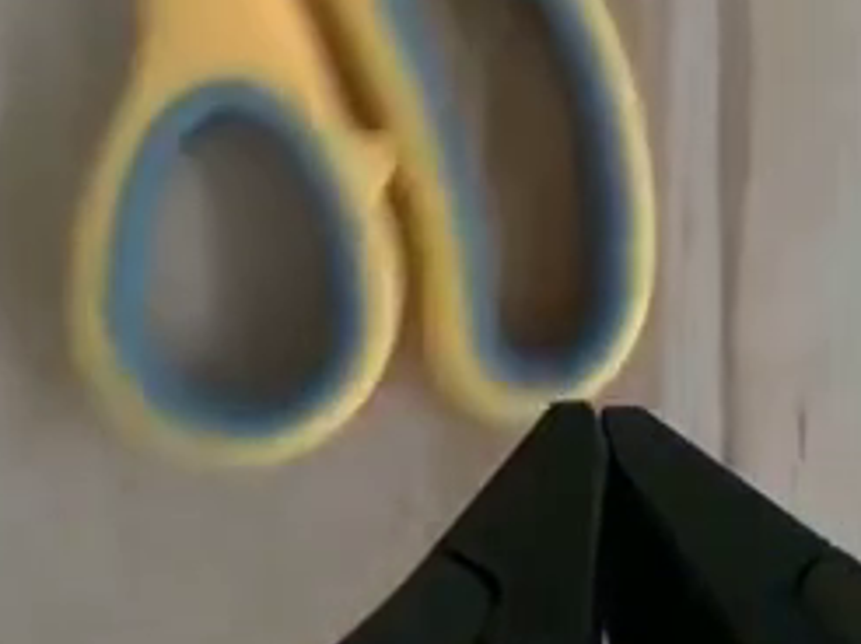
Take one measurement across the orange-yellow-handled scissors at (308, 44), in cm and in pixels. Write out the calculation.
Actual size ≈ 6.1 cm
Endpoints: (136, 45), (616, 43)
Apparent size = √((616 − 136)² + (45 − 43)²) = 480 px
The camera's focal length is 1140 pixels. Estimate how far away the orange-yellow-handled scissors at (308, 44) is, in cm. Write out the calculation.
Depth = focal length × actual size ÷ apparent size = 1140 × 6.1 ÷ 480 = 14.5 cm
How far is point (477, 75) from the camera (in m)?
0.15
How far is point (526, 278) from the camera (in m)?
0.15
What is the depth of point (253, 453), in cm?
14.3
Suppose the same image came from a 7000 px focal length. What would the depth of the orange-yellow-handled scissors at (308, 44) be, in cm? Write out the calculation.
Depth = focal length × actual size ÷ apparent size = 7000 × 6.1 ÷ 480 = 89.0 cm
